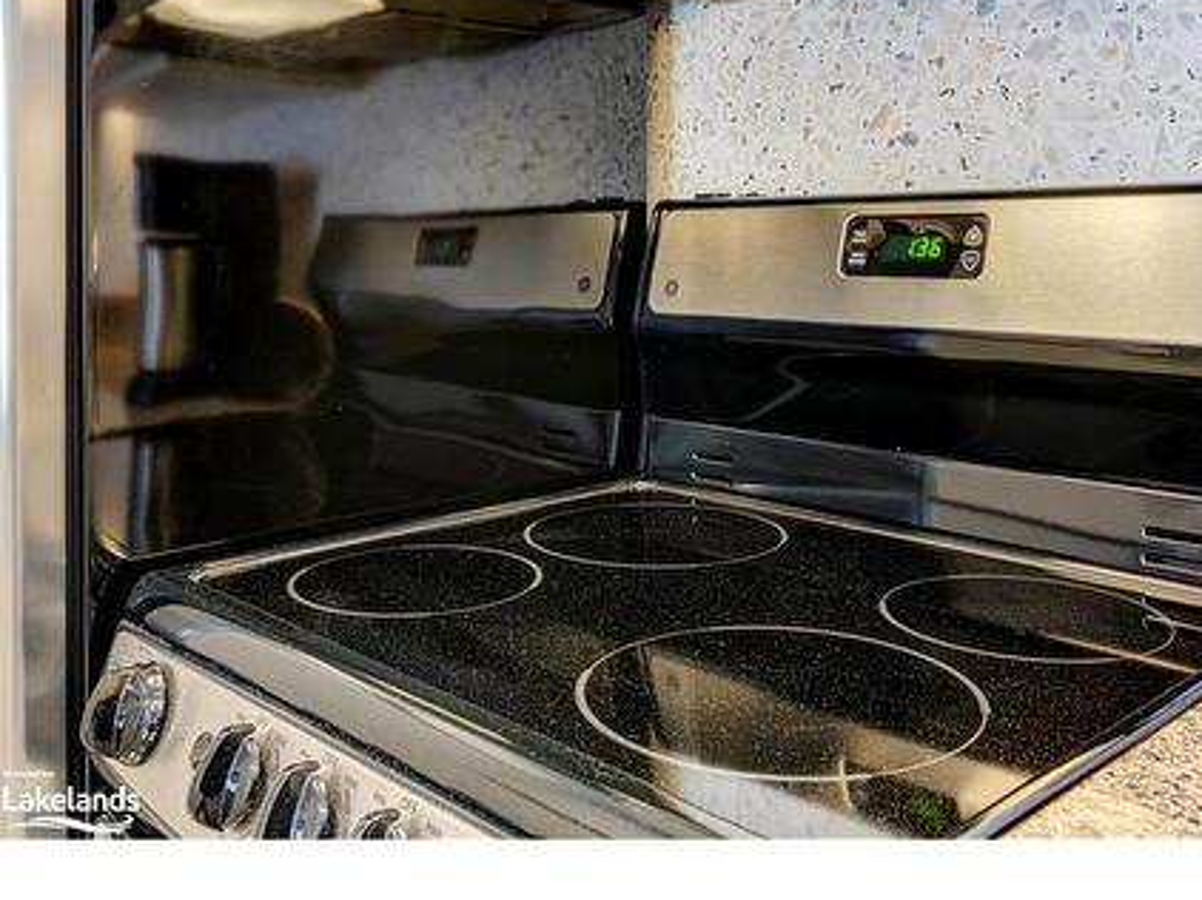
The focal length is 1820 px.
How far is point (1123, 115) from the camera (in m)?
1.295
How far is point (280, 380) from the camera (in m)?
1.348
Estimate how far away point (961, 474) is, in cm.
134.0
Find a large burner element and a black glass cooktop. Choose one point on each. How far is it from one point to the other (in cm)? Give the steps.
Large burner element: at (781, 704), depth ≈ 102.3 cm
Black glass cooktop: at (747, 653), depth ≈ 109.9 cm
Offset across the image ≈ 2.4 cm
Depth offset = 109.9 - 102.3 = 7.6 cm
Total distance = sqrt(offset across the image^2 + depth offset^2) = sqrt(2.4^2 + 7.6^2) = 8.0 cm
